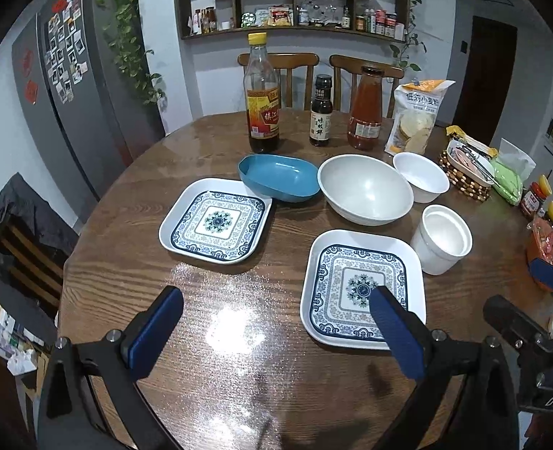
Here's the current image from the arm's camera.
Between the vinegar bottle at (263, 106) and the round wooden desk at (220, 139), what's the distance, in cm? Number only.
17.2

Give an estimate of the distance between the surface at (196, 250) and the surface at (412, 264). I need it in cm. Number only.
28.5

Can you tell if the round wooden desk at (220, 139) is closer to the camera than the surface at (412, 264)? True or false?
false

